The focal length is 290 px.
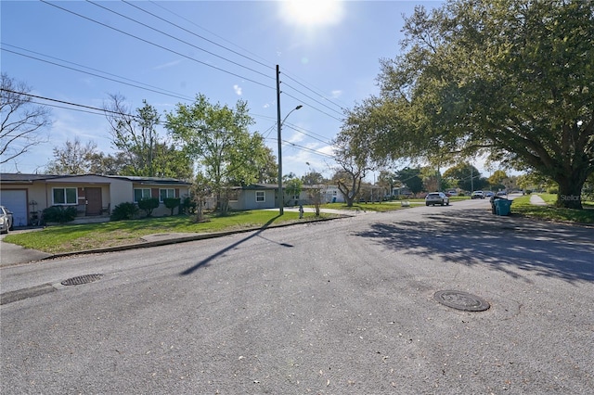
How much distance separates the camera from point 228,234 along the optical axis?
41.0ft

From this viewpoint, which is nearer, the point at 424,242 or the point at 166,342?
the point at 166,342

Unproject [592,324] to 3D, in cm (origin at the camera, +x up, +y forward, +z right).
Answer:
(-152, 344, 355)

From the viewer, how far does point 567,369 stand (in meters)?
2.59

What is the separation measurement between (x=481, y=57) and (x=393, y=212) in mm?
13802

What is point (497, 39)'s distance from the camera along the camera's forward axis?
13.0 metres

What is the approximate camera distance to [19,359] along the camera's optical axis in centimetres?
298

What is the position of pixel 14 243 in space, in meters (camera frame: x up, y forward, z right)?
(-1.70, 10.58, -10.44)

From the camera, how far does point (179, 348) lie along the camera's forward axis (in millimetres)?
3105

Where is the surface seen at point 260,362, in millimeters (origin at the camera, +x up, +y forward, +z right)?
(-1624, 2824, -361)

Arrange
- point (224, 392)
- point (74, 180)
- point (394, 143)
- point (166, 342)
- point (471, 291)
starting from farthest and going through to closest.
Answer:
point (74, 180)
point (394, 143)
point (471, 291)
point (166, 342)
point (224, 392)

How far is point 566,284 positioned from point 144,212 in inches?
946

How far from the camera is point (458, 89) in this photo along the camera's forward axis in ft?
40.9

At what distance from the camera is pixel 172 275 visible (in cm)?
592

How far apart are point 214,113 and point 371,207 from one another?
60.8 feet

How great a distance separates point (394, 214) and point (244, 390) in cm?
2136

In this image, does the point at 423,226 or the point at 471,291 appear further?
the point at 423,226

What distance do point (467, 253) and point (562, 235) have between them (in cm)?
600

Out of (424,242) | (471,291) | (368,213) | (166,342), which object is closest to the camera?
(166,342)

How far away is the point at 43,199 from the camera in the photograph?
18547 mm

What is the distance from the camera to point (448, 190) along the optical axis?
2844 inches

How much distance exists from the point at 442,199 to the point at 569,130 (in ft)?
55.1

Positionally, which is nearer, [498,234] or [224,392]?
[224,392]
